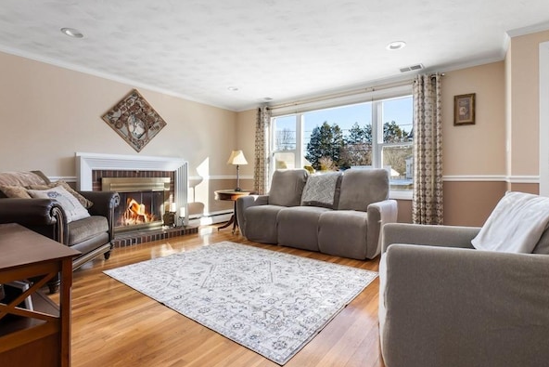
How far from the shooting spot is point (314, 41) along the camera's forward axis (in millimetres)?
2823

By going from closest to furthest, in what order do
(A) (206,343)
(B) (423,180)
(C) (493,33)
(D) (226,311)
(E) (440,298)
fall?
(E) (440,298)
(A) (206,343)
(D) (226,311)
(C) (493,33)
(B) (423,180)

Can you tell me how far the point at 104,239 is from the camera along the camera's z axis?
275 cm

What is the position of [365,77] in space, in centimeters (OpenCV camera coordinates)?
(130, -150, 385)

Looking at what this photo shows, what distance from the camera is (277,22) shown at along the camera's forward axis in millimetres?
2471

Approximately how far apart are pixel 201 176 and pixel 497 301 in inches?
184

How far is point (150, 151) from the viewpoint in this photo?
4321mm

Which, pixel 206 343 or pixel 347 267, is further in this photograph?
pixel 347 267

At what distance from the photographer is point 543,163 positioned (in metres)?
2.52

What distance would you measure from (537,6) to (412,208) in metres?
2.37

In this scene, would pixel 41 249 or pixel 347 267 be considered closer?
pixel 41 249

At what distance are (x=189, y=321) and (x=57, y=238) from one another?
120cm

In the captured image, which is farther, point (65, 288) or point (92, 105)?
point (92, 105)

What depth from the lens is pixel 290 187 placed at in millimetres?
4012

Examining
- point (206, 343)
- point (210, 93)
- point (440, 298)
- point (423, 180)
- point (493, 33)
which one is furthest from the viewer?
point (210, 93)

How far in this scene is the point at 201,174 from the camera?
5.09 m

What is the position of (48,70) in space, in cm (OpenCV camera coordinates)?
(-265, -133, 328)

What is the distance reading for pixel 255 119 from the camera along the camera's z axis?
545cm

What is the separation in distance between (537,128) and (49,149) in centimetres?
522

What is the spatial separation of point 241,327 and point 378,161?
325 cm

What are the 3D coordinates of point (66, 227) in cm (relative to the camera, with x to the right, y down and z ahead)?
(-157, 33, 211)

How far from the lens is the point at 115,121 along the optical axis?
3884 millimetres

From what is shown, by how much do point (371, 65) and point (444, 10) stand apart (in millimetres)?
1191
